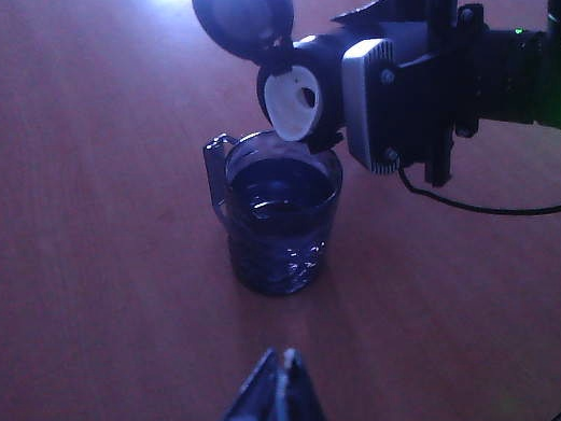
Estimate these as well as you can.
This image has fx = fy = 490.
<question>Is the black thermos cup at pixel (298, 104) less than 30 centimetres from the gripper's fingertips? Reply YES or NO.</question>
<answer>YES</answer>
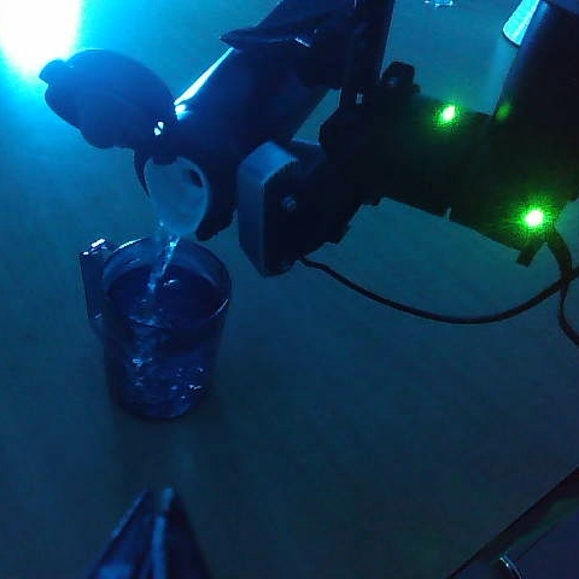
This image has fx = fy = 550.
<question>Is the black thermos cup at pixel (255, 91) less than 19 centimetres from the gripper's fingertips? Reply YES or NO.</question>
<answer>NO</answer>
